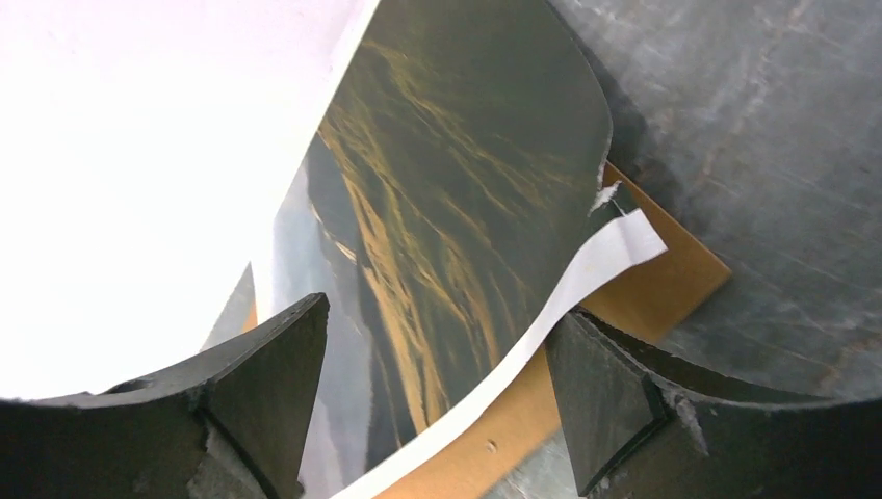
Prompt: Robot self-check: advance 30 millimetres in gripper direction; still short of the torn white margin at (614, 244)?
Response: No

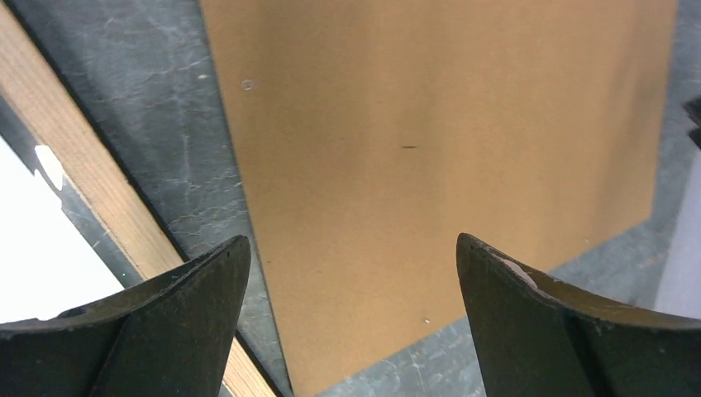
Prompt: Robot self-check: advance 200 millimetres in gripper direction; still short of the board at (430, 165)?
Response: No

